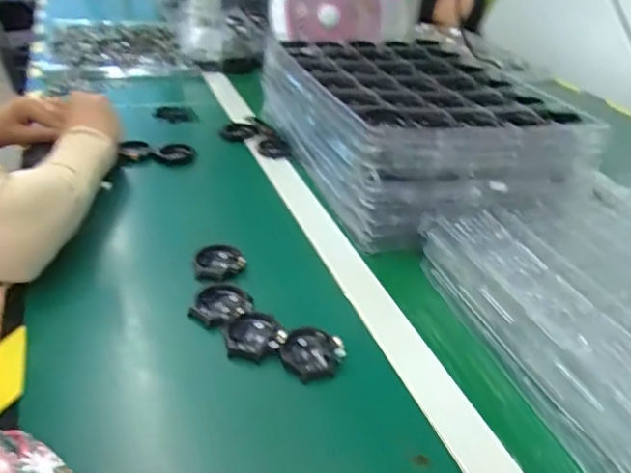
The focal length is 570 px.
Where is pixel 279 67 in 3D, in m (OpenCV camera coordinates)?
(-0.059, -0.281, 0.941)

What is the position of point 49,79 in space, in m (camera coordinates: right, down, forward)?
(-0.489, -0.289, 1.043)

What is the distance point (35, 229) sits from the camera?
499 millimetres

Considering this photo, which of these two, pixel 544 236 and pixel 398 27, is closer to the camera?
pixel 544 236

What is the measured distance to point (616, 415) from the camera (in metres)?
0.395

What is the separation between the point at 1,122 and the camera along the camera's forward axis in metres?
0.772

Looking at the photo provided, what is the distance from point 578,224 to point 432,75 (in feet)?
1.194

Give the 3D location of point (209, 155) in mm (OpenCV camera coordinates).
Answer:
(-152, -115, 809)

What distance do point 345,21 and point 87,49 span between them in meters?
0.577

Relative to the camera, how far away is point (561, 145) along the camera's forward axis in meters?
0.643

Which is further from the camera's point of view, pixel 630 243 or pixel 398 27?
pixel 398 27

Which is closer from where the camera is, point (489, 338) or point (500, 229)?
point (489, 338)

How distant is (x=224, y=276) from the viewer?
56.5 cm

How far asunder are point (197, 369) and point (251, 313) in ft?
0.230

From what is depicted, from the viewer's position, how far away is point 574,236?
1.969ft

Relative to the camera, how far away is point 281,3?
1.380m

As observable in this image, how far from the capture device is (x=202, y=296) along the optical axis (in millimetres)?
529

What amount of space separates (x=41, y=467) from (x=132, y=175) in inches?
21.49

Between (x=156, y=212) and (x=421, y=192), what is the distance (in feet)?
1.336

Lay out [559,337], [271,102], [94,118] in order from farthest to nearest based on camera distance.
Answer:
[271,102] > [94,118] > [559,337]

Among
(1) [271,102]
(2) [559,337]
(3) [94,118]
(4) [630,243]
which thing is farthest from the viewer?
(1) [271,102]

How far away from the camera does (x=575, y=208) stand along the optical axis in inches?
25.43

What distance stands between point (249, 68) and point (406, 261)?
2.890ft
